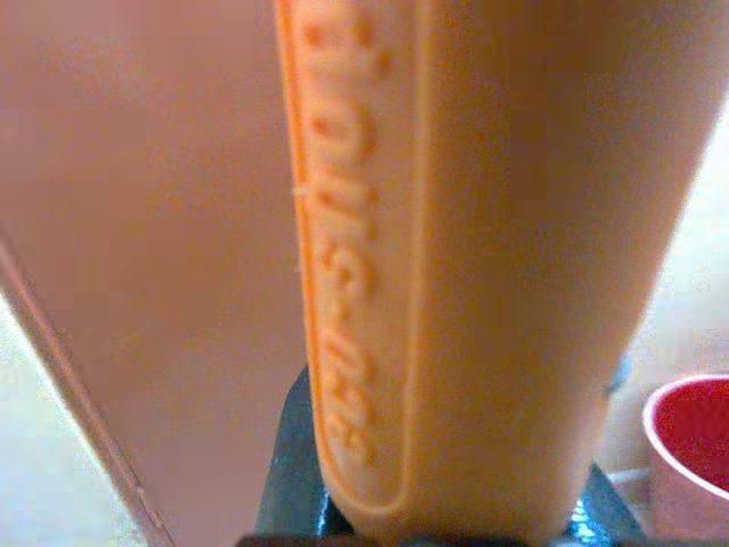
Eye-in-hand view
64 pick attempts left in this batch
Question: Please report the distance between the lens and the orange grip at (x=478, y=261).
Answer: 47 mm.

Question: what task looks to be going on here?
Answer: It's not clear from this frame, though the gripper may be holding or closing in on the object right in front of the camera.

Question: How much distance separates the camera from the spot at (x=338, y=339)?
Answer: 60 mm.

Question: If you measured from the camera, how much farther would the spot at (x=71, y=454) be than the spot at (x=406, y=475)?
Answer: 707 mm.

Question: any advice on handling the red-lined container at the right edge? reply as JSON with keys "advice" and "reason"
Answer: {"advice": "back off for a clearer view before grasping it", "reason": "it is partly cut off by the frame edge"}

Question: How far into the scene is the spot at (x=412, y=296), counting from the camera?
Answer: 52 mm.

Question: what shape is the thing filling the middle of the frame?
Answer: tapered, narrower toward the bottom

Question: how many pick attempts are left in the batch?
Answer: 64 pick attempts

